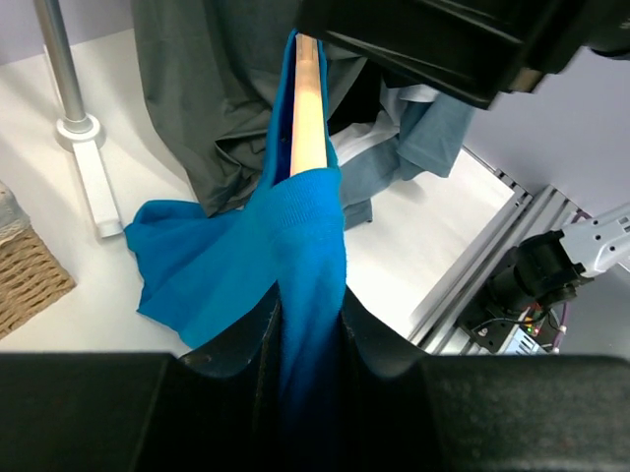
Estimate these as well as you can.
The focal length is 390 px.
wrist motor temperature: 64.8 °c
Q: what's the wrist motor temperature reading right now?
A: the wrist motor is reading 64.8 °c.
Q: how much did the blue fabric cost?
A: can't tell from a photo
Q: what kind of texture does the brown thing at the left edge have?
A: a woven, wicker-like texture
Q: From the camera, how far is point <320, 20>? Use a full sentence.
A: Measured from the camera, point <320, 20> is 14.0 cm away.
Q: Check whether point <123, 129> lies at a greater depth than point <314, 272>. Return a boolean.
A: True
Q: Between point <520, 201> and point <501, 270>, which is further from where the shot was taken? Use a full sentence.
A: Checking point <501, 270> against point <520, 201>, the farther from the camera turns out to be point <520, 201>.
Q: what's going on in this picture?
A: a black gripper is close to a bright blue piece of fabric on a white surface, with more grey and dark clothes behind it and some robot hardware off to the right.
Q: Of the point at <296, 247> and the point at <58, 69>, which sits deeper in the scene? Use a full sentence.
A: Comparing how far the point at <296, 247> and the point at <58, 69> are from the camera, the farther is the point at <58, 69>.
